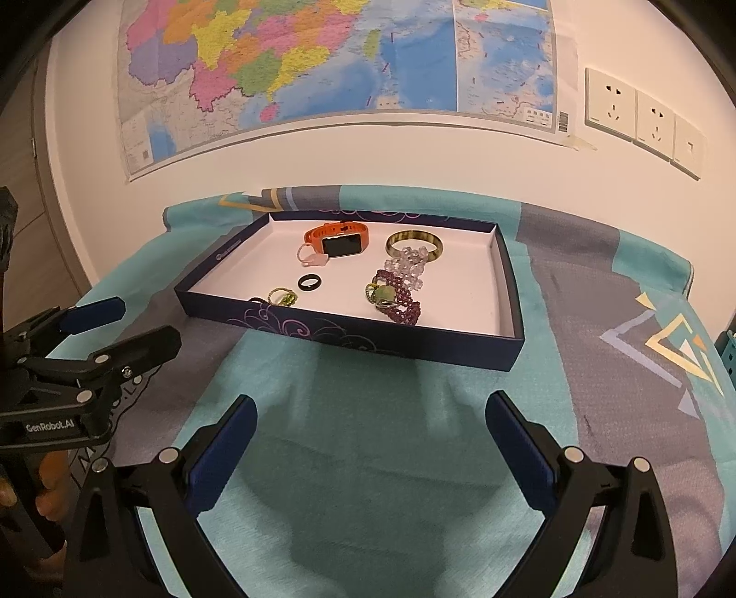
Distance, pixel x=566, y=273 to pixel x=370, y=286?
1: 21.6 centimeters 2: 44.1 centimeters
Answer: 1
Which object lies further away from the lens, the shallow navy tray seen at x=508, y=277 or pixel x=424, y=158?
1: pixel x=424, y=158 2: the shallow navy tray seen at x=508, y=277
Answer: 1
What's the as-the-crow-flies distance from the shallow navy tray seen at x=508, y=277 to the orange smartwatch seen at x=341, y=242?
1: 45.0 centimeters 2: 73.4 centimeters 3: 27.6 centimeters 4: 17.0 centimeters
Answer: 4
Pixel x=202, y=508 — depth?
1: 3.8 centimeters 2: 5.5 centimeters
Answer: 2
Which has the larger distance to the camera, the orange smartwatch seen at x=341, y=242 or pixel x=489, y=491?
1: pixel x=489, y=491 2: the orange smartwatch seen at x=341, y=242
Answer: 2
Distance of pixel x=202, y=508 relative to pixel x=267, y=488?
1: 12.5 centimeters 2: 8.0 centimeters
Answer: 2
Camera-to-pixel x=370, y=286 range?
1: 53.1 centimeters 2: 11.2 centimeters 3: 24.4 centimeters
Answer: 3
